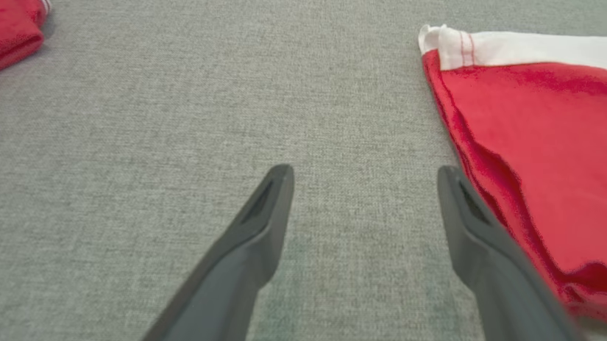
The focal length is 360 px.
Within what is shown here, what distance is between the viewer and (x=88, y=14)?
8.49 inches

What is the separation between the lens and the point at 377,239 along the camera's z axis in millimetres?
128

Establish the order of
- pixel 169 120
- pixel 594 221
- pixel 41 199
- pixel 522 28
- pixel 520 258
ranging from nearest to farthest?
pixel 520 258 → pixel 594 221 → pixel 41 199 → pixel 169 120 → pixel 522 28

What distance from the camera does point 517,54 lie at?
16.8 cm

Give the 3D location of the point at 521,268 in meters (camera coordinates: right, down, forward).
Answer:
(0.043, 0.020, 0.066)

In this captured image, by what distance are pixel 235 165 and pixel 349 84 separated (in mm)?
69

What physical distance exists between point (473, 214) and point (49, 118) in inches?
6.87

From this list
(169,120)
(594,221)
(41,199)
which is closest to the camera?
(594,221)

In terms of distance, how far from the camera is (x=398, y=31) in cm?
20.5

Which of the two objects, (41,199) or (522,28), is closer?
(41,199)

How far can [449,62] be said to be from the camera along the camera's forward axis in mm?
171

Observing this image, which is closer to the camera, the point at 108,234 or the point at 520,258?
the point at 520,258

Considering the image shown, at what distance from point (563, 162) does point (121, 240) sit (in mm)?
176

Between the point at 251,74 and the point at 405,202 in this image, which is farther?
the point at 251,74

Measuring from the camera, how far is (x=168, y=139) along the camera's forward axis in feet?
0.52

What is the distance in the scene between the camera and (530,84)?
16.4 cm

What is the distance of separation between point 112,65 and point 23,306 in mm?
114

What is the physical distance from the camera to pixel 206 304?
0.223 feet

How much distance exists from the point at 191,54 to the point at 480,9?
18.5cm

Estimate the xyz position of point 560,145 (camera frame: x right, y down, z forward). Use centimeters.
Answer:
(11.4, -1.1, 14.4)

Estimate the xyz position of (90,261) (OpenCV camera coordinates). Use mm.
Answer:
(-70, 30, 129)

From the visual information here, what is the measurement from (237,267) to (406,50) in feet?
0.53

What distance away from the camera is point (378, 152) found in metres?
0.15
